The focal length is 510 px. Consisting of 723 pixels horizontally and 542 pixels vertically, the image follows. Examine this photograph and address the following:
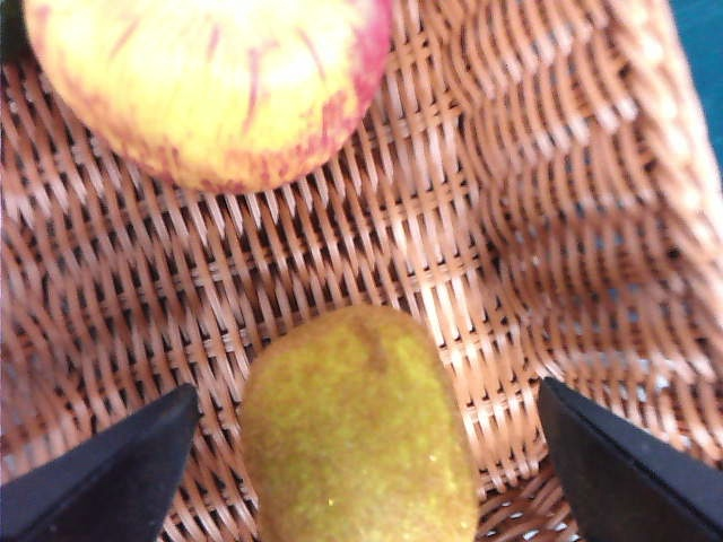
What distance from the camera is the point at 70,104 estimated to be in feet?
0.320

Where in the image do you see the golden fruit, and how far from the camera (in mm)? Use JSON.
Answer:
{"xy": [359, 434], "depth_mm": 109}

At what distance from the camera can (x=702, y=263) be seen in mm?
110

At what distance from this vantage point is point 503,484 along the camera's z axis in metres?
0.165

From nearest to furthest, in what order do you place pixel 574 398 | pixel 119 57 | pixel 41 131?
pixel 119 57
pixel 574 398
pixel 41 131

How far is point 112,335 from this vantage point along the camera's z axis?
0.489 ft

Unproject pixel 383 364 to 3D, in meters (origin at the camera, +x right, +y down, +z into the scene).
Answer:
(0.003, 0.020, 0.113)

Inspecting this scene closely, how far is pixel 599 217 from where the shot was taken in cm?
12.6

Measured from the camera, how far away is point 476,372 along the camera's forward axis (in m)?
0.162

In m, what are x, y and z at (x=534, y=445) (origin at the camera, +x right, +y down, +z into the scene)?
(0.053, 0.056, 0.165)

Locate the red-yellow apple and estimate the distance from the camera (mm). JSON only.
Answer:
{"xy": [216, 79], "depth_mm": 88}

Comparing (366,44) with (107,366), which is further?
(107,366)

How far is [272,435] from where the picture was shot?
10.8 centimetres

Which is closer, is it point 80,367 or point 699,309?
point 699,309

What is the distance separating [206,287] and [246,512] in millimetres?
69

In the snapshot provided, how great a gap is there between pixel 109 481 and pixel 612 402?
122 millimetres

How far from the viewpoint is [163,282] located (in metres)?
0.150

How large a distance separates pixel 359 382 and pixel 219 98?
0.205ft

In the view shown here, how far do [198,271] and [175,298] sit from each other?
0.010 metres
